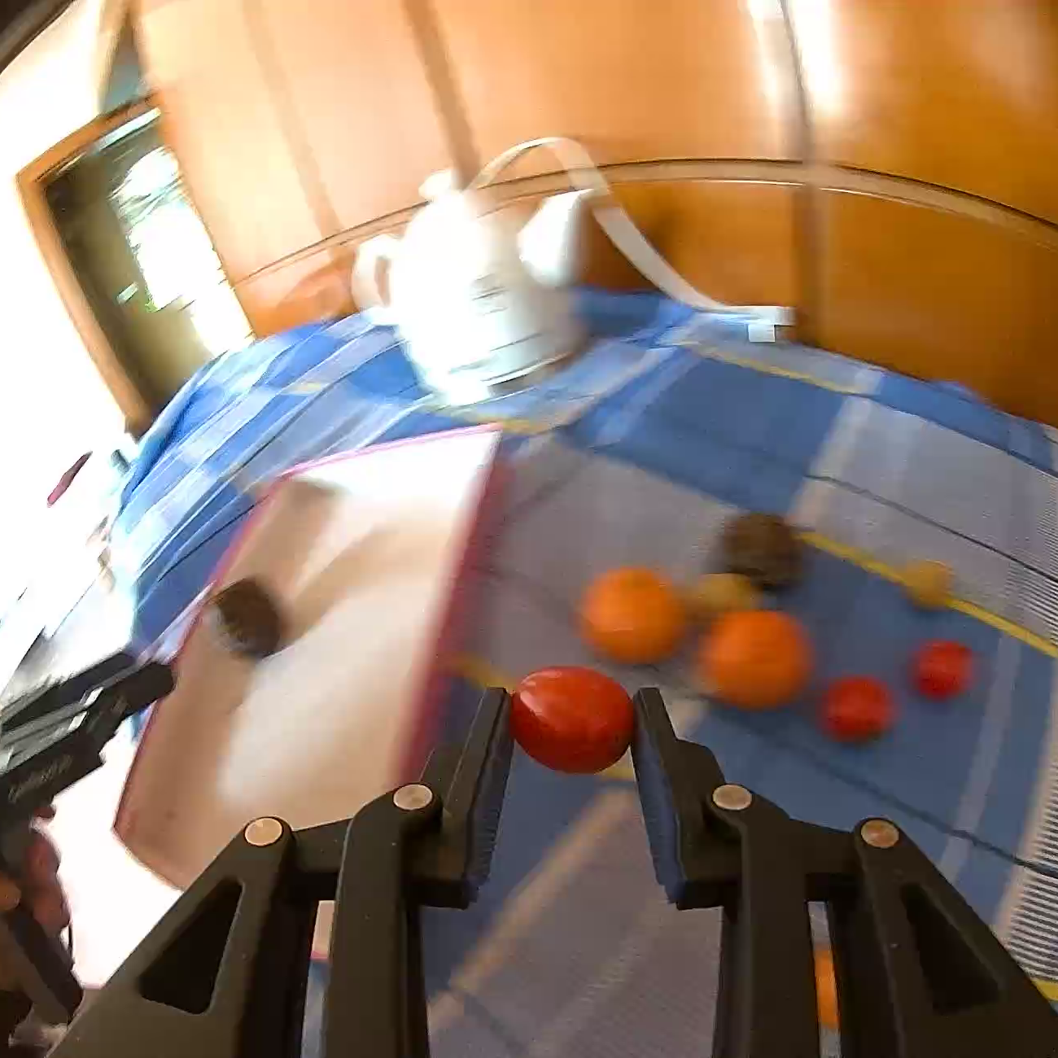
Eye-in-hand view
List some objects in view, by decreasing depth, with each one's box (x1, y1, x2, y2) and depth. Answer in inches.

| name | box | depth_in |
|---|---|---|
| white electric kettle | [352, 138, 787, 403] | 13.1 |
| white tray | [116, 427, 500, 888] | 11.5 |
| yellow-brown nut | [687, 573, 763, 621] | 8.0 |
| orange fruit | [579, 567, 686, 664] | 7.6 |
| yellow-brown nut | [900, 560, 953, 609] | 7.5 |
| orange fruit | [699, 610, 811, 709] | 6.7 |

